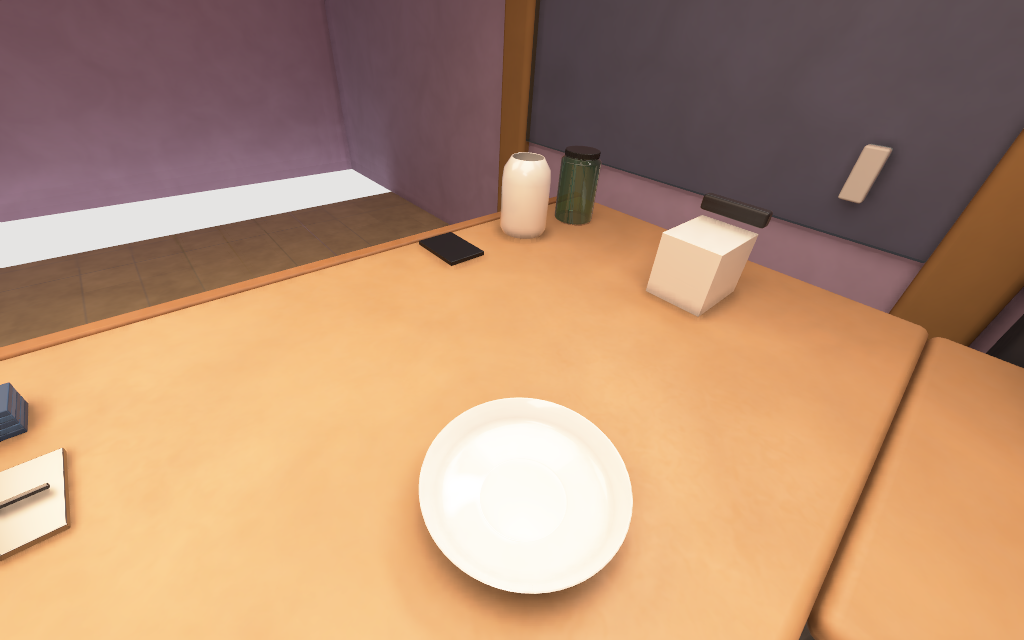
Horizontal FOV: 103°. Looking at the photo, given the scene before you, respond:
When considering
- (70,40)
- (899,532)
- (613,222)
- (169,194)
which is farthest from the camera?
(169,194)

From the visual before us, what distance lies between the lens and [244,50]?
154.56 inches

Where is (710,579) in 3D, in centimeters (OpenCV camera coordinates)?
(29.9, 39.1, 61.5)

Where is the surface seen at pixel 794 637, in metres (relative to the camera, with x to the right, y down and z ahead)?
(0.394, 0.443, 0.570)

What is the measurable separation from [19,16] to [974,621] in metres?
5.597

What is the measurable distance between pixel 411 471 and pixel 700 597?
493mm

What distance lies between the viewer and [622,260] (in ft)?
4.796

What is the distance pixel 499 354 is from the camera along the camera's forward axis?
100.7 cm

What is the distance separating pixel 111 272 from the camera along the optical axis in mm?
2886

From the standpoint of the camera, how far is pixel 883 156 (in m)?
1.467

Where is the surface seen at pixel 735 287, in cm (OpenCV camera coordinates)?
(73.9, -10.7, 135.0)

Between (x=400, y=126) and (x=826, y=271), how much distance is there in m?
3.650

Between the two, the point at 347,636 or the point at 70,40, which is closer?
the point at 347,636

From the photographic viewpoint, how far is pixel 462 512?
66.0 cm

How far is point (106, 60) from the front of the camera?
3.379 metres

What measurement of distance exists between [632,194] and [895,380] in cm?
161.2

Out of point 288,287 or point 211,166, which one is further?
point 211,166

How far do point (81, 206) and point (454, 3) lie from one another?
148.30 inches

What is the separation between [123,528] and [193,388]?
0.303m

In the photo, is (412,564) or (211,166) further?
(211,166)

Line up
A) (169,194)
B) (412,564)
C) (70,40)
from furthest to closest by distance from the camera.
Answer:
(169,194) → (70,40) → (412,564)

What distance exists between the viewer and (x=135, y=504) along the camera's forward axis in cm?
65.6

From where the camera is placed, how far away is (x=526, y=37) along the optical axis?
2.421m
